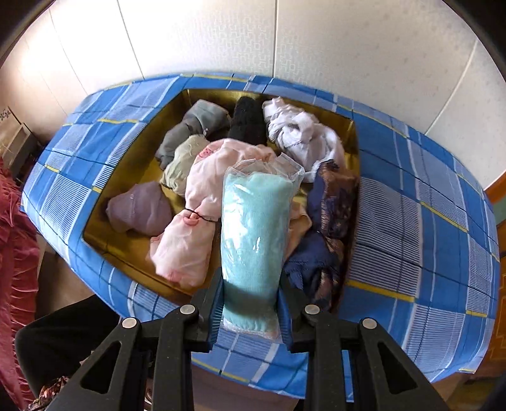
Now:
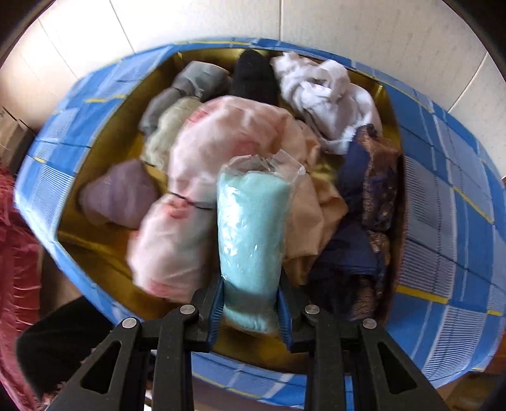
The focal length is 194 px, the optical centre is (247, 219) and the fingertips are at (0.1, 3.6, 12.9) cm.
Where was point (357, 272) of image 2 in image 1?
[315, 264]
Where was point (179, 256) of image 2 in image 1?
[191, 252]
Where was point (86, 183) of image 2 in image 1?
[110, 196]
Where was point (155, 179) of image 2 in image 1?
[169, 199]
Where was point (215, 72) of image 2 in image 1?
[217, 112]
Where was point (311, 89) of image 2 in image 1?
[289, 133]
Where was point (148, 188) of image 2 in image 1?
[165, 205]
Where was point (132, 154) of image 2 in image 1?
[149, 176]
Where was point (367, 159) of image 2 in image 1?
[323, 187]
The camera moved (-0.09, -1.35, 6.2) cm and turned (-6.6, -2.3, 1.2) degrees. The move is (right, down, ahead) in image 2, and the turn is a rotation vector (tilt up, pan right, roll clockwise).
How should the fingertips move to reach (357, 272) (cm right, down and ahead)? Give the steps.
In image 1: (315, 264)
Lens distortion: too large to triangulate
Estimated depth ~ 11.0 cm
Right of the camera ~ 7.3 cm
Down from the camera ~ 3.5 cm
Offset = (right, down, depth) - fingertips = (7.3, 3.5, 11.0) - (0.1, 3.6, 12.9) = (7.2, -0.1, -1.9) cm
Between the fingers? no
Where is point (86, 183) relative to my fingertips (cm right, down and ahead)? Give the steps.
In image 1: (110, 196)
Lens distortion: too large to triangulate
Estimated depth ~ 16.2 cm
Right of the camera ~ -18.5 cm
Down from the camera ~ -4.2 cm
Offset = (right, down, depth) - fingertips = (-18.5, -4.2, 16.2) - (0.1, 3.6, 12.9) = (-18.6, -7.8, 3.3) cm
Between the fingers? no
